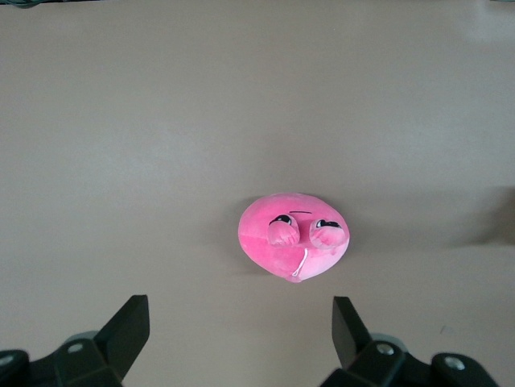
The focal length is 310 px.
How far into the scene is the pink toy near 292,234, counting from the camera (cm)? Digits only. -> 42.4
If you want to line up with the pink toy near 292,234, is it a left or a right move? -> right
